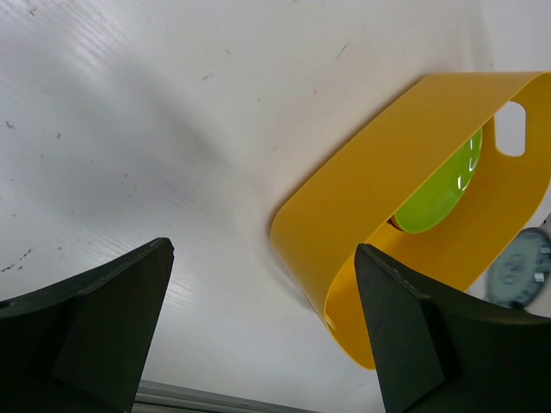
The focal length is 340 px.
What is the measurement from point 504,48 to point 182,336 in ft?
1.73

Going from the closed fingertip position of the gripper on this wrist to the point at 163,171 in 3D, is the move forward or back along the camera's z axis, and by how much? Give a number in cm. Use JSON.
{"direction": "forward", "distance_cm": 12.0}

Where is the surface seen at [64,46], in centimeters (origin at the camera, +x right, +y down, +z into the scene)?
(-13.0, -10.0, 20.5)

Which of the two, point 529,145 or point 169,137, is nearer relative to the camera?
point 169,137

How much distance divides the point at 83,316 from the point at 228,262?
10.32 inches

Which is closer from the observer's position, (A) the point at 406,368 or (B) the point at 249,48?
(A) the point at 406,368

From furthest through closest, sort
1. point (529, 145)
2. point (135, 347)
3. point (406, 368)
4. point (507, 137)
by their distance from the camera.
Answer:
point (507, 137) > point (529, 145) > point (135, 347) > point (406, 368)

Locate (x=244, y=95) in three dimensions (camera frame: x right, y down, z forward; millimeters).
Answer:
(-25, -94, 278)

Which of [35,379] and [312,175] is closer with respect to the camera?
[35,379]

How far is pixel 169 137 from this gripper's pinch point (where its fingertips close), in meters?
0.15

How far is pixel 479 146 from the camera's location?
1.283ft

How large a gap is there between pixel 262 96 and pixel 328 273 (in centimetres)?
15.6

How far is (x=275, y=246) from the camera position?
0.34 metres

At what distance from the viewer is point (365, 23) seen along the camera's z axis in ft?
1.01

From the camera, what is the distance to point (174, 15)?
0.748 ft

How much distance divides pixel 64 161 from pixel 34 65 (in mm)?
61

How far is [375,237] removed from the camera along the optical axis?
448mm

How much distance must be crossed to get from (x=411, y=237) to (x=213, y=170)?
0.992 feet

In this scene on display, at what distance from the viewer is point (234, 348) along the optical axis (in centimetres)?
40.5

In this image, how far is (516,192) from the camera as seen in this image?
1.370 feet

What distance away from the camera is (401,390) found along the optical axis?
0.307 ft

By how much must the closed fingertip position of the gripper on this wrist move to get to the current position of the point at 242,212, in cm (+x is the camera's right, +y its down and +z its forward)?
(-2.6, -1.3, 17.7)

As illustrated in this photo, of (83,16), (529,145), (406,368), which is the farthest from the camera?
(529,145)

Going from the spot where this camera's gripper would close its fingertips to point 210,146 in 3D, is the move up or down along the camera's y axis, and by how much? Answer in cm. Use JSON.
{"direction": "up", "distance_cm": 6.9}

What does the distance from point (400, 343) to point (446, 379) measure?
25 millimetres

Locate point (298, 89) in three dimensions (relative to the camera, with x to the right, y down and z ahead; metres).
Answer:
(0.020, -0.107, 0.301)

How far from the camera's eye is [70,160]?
0.763 feet
